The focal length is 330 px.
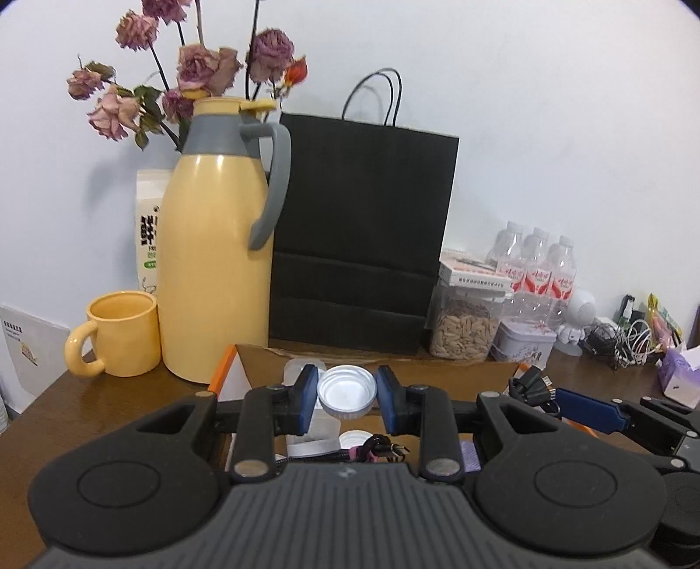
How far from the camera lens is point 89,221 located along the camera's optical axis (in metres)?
0.53

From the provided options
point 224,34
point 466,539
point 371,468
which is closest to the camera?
point 466,539

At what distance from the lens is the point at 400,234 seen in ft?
1.45

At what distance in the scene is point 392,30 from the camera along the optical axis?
43.5cm

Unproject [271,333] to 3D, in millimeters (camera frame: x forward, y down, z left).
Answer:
(483, 62, 115)

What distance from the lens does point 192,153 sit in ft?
0.94

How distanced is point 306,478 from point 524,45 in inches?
28.68

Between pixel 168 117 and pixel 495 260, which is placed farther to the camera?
pixel 495 260

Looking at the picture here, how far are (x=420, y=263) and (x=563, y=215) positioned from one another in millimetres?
360

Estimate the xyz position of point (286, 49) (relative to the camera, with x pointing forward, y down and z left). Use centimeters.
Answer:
(30.4, -28.8, 7.3)

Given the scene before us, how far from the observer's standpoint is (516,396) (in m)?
0.17

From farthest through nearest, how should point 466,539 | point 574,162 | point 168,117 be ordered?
point 574,162
point 168,117
point 466,539

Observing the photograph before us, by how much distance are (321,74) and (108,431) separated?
0.58m

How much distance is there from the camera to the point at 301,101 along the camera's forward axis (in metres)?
0.48

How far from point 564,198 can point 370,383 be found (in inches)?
24.21

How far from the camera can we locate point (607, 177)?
508mm

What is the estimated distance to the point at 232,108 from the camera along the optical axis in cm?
27.8

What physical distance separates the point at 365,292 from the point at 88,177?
634 mm

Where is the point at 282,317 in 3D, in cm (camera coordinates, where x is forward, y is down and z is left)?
(47.5, 3.7, 9.7)

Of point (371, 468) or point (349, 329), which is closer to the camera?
point (371, 468)

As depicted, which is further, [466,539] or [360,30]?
[360,30]

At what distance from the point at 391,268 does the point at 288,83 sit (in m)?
0.28

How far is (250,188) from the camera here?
308 millimetres
